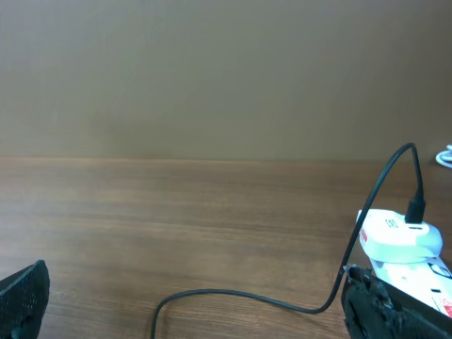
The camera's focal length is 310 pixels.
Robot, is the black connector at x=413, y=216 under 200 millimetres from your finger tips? no
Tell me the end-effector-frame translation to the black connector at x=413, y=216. right 224 millimetres, down 104 millimetres, forward 196 millimetres
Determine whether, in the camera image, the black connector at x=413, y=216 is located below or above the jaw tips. above
